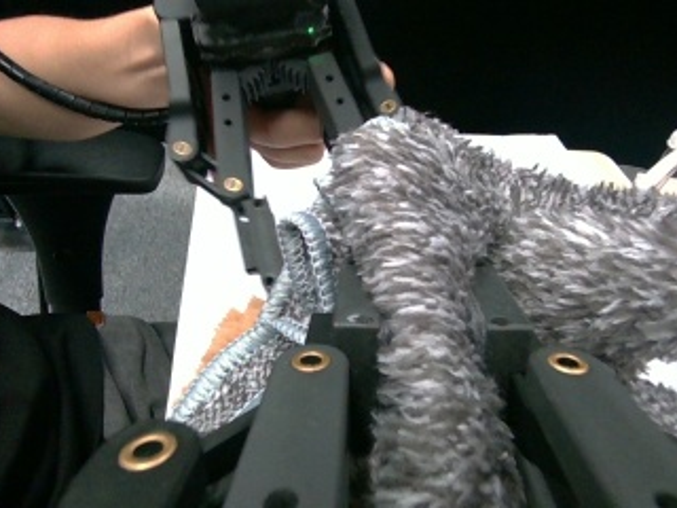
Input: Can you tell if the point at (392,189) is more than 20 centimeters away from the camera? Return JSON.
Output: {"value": false}
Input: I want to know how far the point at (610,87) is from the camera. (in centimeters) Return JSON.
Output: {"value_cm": 124.2}
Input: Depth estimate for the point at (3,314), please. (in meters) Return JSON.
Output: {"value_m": 0.416}
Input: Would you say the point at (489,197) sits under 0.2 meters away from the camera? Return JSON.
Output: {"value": true}
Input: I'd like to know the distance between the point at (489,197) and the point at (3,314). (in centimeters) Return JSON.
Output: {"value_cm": 45.8}
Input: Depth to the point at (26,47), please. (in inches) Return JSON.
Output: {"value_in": 12.7}
